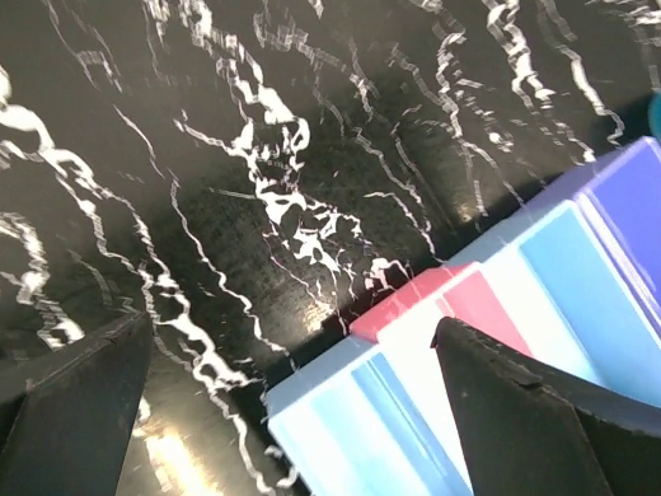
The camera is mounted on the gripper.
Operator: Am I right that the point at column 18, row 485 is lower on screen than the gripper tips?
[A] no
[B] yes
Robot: B
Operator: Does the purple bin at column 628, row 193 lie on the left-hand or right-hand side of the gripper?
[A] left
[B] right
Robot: B
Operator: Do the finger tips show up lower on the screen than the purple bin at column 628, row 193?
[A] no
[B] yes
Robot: B
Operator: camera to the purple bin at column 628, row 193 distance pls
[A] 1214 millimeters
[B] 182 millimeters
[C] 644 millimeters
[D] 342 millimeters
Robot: D
